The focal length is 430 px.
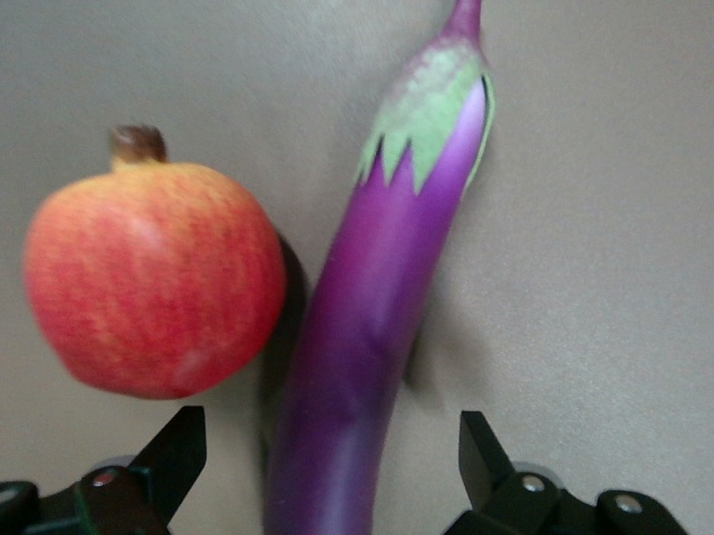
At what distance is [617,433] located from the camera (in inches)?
6.31

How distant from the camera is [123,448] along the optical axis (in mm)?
185

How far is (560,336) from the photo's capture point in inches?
6.31

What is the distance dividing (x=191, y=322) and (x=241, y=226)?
0.03 meters

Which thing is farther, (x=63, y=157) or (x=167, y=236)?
(x=63, y=157)

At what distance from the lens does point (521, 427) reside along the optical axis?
0.16m

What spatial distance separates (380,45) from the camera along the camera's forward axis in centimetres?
16.1

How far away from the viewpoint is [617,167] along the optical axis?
15.4 cm

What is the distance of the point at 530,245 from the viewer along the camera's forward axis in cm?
16.0

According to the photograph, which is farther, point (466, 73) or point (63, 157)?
point (63, 157)

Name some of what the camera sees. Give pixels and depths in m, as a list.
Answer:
- apple [151, 280]: 0.108 m

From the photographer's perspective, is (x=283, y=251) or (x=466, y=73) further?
(x=283, y=251)

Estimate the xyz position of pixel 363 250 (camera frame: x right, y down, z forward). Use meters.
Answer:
(0.001, -0.007, 0.132)

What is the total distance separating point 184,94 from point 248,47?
3.1 centimetres

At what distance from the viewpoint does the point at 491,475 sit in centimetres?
11.5

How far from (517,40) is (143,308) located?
0.15m

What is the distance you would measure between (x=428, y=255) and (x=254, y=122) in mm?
89

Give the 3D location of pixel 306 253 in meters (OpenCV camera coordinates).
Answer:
(-0.021, -0.007, 0.170)
